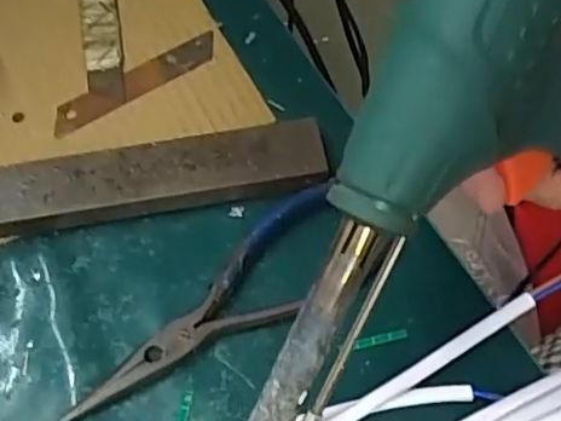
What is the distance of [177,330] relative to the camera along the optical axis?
0.291 meters

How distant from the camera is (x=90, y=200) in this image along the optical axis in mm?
315

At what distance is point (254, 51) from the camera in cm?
37.7

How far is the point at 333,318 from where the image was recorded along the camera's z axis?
0.211 m

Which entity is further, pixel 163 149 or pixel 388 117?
pixel 163 149

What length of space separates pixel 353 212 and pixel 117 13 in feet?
0.774

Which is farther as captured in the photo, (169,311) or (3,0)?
(3,0)

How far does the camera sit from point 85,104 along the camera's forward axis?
0.357 meters

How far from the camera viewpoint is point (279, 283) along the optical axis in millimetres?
311

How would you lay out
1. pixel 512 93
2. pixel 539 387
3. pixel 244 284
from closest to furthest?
1. pixel 512 93
2. pixel 539 387
3. pixel 244 284

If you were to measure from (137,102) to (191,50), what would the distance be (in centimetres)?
4.1

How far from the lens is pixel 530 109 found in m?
0.205

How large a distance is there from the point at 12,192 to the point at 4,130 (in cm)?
5.0

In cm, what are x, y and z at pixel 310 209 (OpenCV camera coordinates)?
(1.3, 0.0, 31.7)

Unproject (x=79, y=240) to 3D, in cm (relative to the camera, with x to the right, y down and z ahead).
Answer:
(-9.1, 1.3, 32.2)

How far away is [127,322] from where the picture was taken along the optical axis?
11.87 inches

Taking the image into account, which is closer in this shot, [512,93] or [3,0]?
[512,93]

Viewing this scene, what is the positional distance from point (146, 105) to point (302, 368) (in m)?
0.189

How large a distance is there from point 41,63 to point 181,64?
7.3cm

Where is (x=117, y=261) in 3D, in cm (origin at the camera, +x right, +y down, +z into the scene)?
(-7.3, 2.3, 31.7)

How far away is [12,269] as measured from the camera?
0.316 m

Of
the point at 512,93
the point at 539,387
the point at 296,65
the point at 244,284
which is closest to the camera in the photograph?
the point at 512,93

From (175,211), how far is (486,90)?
0.174 meters
